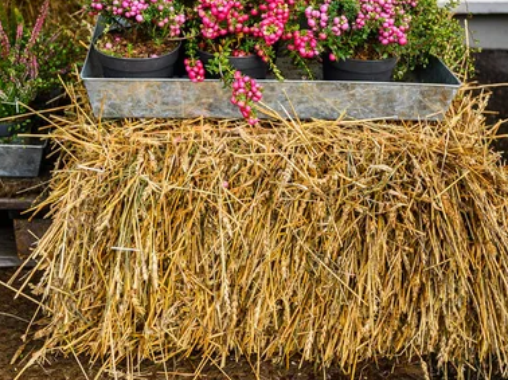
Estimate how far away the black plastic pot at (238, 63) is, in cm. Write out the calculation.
Edges: (203, 64), (269, 68)
Actual size ≈ 17.8 cm
Size in the image = √((269 − 203)² + (68 − 64)²) = 66 px
Focal length ≈ 720 px
Distance = focal length × actual size / size in the image = 720 × 17.8 / 66 = 194.2 cm
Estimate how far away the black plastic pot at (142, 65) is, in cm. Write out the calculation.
Edges: (98, 64), (178, 60)
Actual size ≈ 21.5 cm
Size in the image = √((178 − 98)² + (64 − 60)²) = 80 px
Distance = focal length × actual size / size in the image = 720 × 21.5 / 80 = 193.5 cm
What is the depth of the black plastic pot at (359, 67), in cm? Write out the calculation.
Edges: (322, 69), (394, 69)
Actual size ≈ 19.7 cm
Size in the image = 394 − 322 = 72 px
Distance = focal length × actual size / size in the image = 720 × 19.7 / 72 = 197.0 cm
